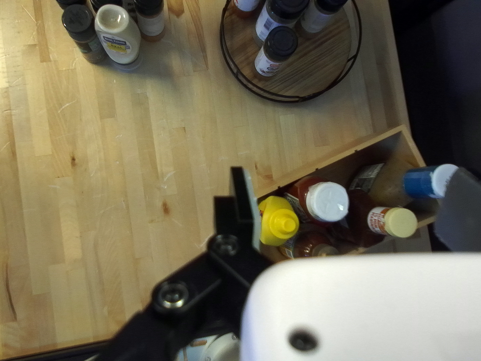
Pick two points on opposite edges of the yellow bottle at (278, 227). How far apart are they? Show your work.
Real span ≈ 6.7 cm
Edges: (277, 196), (280, 245)
Span in pixels = sqrt((280 - 277)^2 + (245 - 196)^2) = 49 px
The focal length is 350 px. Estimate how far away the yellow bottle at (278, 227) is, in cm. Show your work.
Distance = focal length * real span / span in pixels = 350 * 6.7 / 49 = 47.9 cm
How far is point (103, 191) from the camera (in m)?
0.588
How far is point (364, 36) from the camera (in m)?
0.645
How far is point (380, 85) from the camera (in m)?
0.642
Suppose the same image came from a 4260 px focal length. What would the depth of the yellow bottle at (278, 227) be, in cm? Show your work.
Distance = focal length * real span / span in pixels = 4260 * 6.7 / 49 = 582.5 cm
